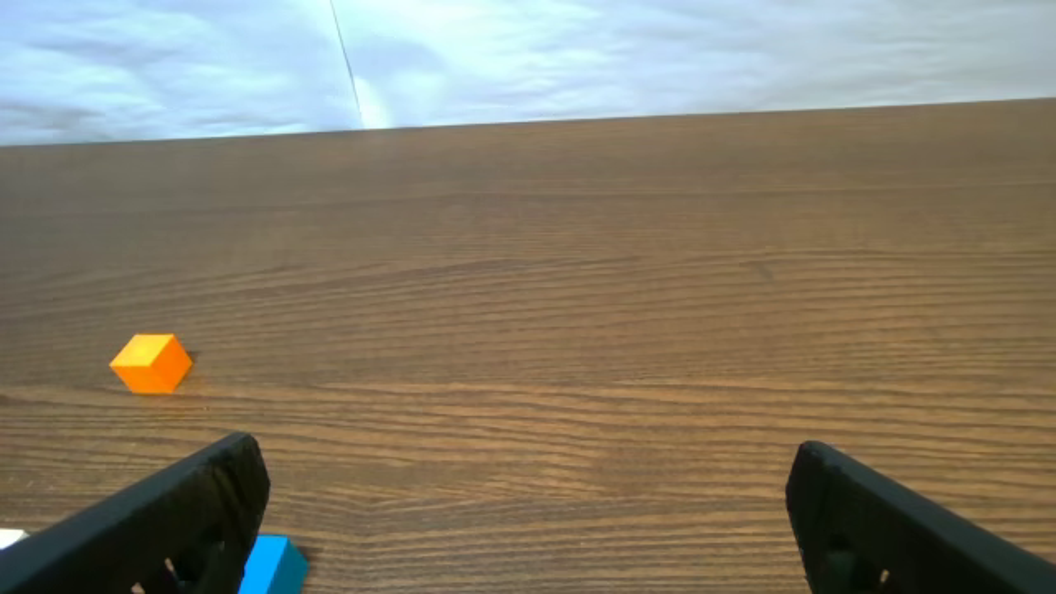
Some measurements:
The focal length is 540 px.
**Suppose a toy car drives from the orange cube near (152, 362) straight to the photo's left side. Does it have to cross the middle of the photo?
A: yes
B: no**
B

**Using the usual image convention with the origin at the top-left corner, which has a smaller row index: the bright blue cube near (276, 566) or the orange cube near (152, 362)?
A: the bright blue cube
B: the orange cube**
B

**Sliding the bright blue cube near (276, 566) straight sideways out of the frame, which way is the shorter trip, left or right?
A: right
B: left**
B

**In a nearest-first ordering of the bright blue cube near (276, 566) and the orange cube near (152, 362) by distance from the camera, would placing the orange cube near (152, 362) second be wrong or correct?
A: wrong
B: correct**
B

